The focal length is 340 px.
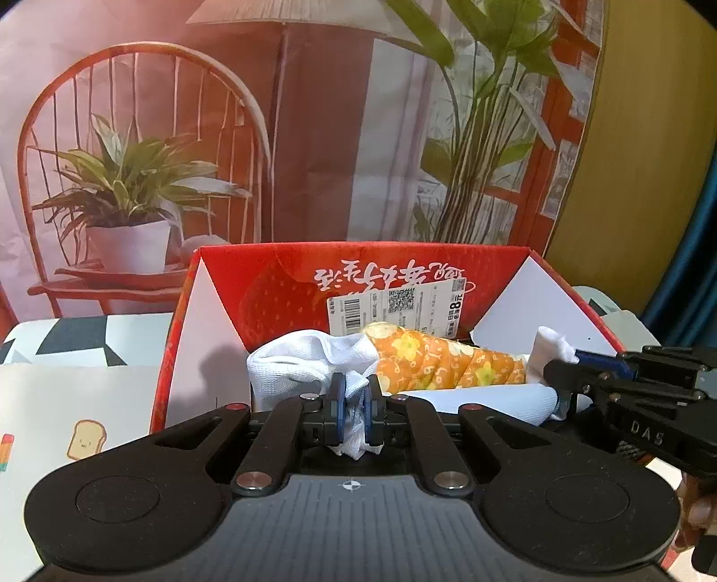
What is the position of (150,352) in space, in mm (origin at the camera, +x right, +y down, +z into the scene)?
(-216, 53, 309)

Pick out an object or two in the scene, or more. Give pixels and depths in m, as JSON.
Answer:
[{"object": "long white cloth roll", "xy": [309, 363], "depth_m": 0.148}, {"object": "barcode label", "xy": [399, 305], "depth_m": 0.300}, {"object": "orange flowered cloth roll", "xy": [448, 363], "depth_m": 0.206}, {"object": "red cardboard box", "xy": [287, 269], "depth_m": 0.257}]

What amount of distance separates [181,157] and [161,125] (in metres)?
0.05

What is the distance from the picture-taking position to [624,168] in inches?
16.55

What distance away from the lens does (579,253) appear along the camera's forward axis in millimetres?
552

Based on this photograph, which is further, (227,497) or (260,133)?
(260,133)

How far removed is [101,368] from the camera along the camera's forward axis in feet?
0.91

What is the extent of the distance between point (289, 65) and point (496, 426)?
1.346ft

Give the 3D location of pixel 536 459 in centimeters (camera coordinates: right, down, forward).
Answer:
(4.1, 3.5, 6.0)

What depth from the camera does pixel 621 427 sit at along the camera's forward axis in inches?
4.91

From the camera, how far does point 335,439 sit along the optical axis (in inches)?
3.79

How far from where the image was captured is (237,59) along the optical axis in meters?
0.30

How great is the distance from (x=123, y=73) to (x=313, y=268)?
0.35 meters

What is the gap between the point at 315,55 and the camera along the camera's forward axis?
0.32 m

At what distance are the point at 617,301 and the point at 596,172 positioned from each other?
28.5cm

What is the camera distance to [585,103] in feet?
1.28

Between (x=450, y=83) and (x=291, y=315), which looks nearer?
(x=291, y=315)

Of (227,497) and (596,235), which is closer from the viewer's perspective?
(227,497)
